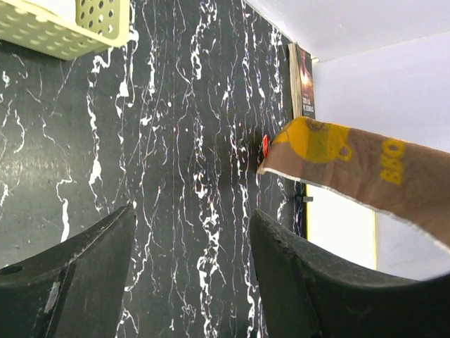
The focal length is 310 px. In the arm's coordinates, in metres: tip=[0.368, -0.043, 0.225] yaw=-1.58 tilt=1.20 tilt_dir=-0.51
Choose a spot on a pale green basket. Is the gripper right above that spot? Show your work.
Pale green basket: pixel (14, 20)
Spot straight below the gripper: (18, 203)
Offset right in the image ≈ -0.030 m
Offset up in the image ≈ 0.144 m
Image right, in the arm's axes = (cos(yaw), sin(yaw)) = (cos(-1.58), sin(-1.58)) = (-0.009, -1.000)
Image up, in the arm's axes = (-sin(yaw), cos(yaw)) = (1.000, -0.009)
Move = offset right · image right + offset up · image up = -0.030 · (-0.009, -1.000) + 0.144 · (1.000, -0.009) = (0.144, 0.029) m
New position = tip + move = (0.368, -0.043) + (0.144, 0.029) = (0.512, -0.014) m
Distance to move = √(0.144² + 0.029²) = 0.147 m
Lined up (within 0.02 m)? 0.147 ≥ 0.02, so no
